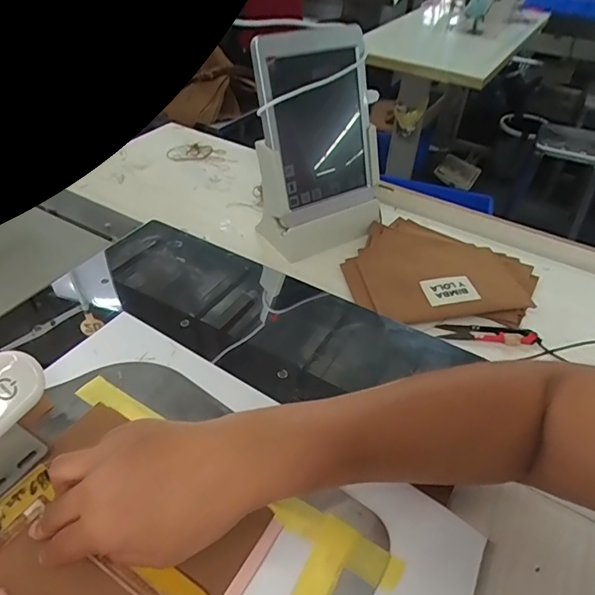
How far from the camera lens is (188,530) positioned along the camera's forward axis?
247mm

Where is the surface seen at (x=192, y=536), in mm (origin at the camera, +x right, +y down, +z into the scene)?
(-57, 130, 248)

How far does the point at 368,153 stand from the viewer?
0.599m

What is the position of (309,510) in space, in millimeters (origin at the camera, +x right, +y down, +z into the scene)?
(9, 156, 335)

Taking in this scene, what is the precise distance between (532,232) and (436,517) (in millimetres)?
437

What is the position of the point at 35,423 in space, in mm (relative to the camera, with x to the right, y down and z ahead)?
(-214, 103, 372)

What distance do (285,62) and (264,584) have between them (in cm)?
48.8

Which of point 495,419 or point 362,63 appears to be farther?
point 362,63

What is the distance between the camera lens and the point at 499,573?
0.324m

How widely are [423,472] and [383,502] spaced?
0.182ft

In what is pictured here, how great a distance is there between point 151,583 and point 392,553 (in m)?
0.165

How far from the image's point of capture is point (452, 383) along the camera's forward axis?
30.3cm

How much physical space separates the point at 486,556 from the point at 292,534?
0.467ft

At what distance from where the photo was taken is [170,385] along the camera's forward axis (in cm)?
41.6

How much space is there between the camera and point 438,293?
525mm

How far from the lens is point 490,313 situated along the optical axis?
1.679 ft

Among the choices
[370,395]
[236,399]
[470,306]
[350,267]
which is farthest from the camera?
[350,267]

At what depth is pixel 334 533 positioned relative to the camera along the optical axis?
1.055 feet

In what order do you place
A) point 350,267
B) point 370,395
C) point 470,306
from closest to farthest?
1. point 370,395
2. point 470,306
3. point 350,267

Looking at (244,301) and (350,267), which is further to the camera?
(350,267)

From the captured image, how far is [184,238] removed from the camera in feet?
1.905

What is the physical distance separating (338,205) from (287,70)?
17.5 centimetres
